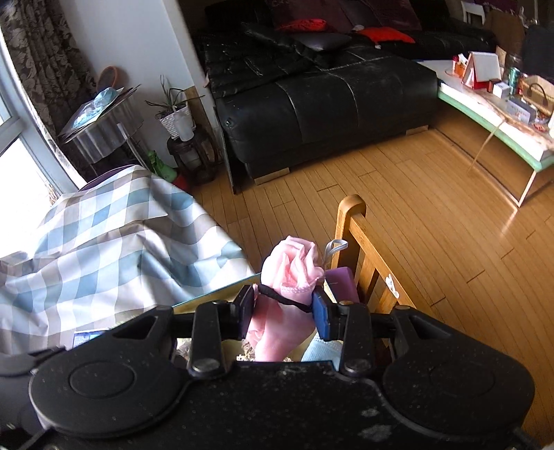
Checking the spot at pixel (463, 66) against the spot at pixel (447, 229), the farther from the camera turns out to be the spot at pixel (463, 66).
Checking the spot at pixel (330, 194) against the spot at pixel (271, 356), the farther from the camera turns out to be the spot at pixel (330, 194).
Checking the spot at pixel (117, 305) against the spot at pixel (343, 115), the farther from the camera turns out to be the spot at pixel (343, 115).
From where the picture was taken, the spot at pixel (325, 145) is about 1.020 m away.
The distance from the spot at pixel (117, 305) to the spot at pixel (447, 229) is 0.947 m.
